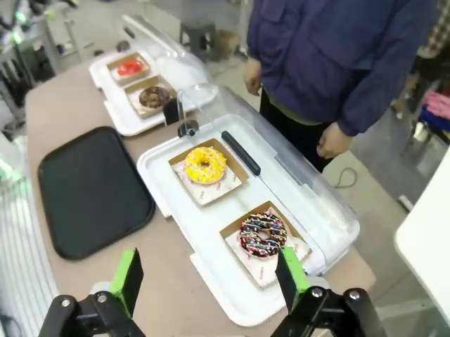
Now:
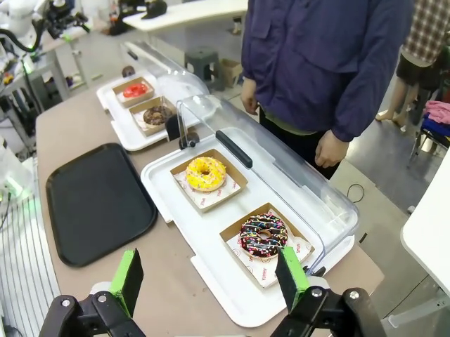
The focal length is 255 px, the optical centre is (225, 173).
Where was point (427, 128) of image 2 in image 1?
[425, 120]
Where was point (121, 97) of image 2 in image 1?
[115, 74]
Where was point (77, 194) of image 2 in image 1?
[70, 181]
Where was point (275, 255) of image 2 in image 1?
[274, 256]
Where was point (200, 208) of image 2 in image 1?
[199, 202]
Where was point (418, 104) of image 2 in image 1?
[417, 93]
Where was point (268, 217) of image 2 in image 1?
[268, 216]
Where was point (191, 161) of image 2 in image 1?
[190, 151]
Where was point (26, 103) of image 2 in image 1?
[16, 73]
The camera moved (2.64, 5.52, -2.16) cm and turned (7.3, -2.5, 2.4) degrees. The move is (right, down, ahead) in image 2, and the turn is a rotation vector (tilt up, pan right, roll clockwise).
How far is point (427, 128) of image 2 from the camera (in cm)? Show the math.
Match in image 1: (425, 120)
Lens distortion: too large to triangulate
Estimated depth ~ 151.9 cm
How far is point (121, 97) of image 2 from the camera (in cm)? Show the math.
Match in image 1: (115, 74)
Lens distortion: too large to triangulate
Estimated depth ~ 88.2 cm
